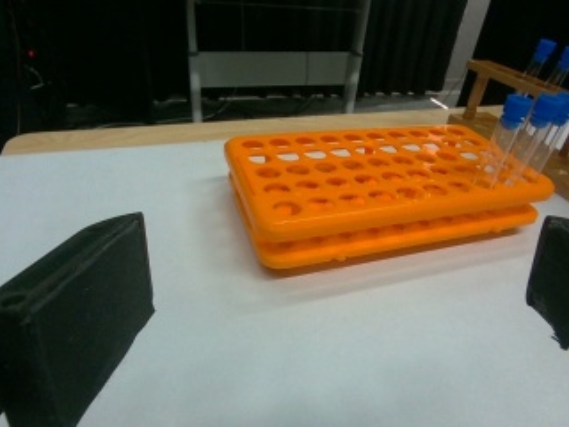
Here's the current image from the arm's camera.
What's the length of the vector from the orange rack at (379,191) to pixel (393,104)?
Around 238.7 cm.
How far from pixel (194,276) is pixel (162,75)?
Around 205.3 cm.
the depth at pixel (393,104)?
Around 246.2 cm.
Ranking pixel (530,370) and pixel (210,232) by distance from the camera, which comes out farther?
Pixel (210,232).
